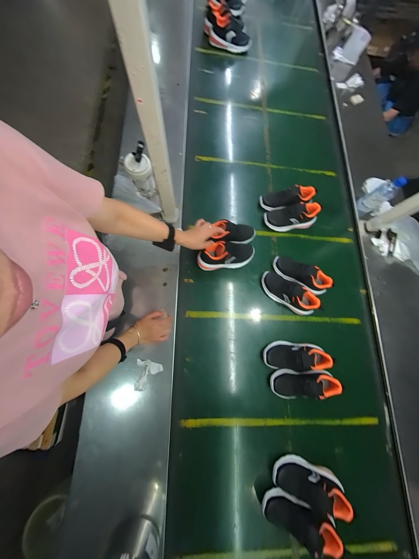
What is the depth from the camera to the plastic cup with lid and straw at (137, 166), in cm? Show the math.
Opposite edges: (137, 142), (155, 194)
Real size across the line of sight ≈ 20.3 cm
Apparent size = √((155 - 137)² + (194 - 142)²) = 55 px
Focal length ≈ 180 px
Distance from the camera = focal length × real size / apparent size = 180 × 20.3 / 55 = 66.4 cm
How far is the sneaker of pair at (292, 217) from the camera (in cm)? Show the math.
Opposite edges: (263, 219), (321, 209)
Real size across the line of sight ≈ 25.0 cm
Apparent size = √((321 - 263)² + (219 - 209)²) = 59 px
Distance from the camera = focal length × real size / apparent size = 180 × 25.0 / 59 = 76.3 cm
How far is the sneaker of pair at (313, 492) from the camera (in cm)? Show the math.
Opposite edges: (275, 461), (353, 518)
Real size across the line of sight ≈ 29.0 cm
Apparent size = √((353 - 275)² + (518 - 461)²) = 97 px
Distance from the camera = focal length × real size / apparent size = 180 × 29.0 / 97 = 53.8 cm
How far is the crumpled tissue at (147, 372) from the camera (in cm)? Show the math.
Opposite edges: (138, 358), (138, 391)
Real size across the line of sight ≈ 10.7 cm
Apparent size = 391 - 358 = 33 px
Distance from the camera = focal length × real size / apparent size = 180 × 10.7 / 33 = 58.4 cm
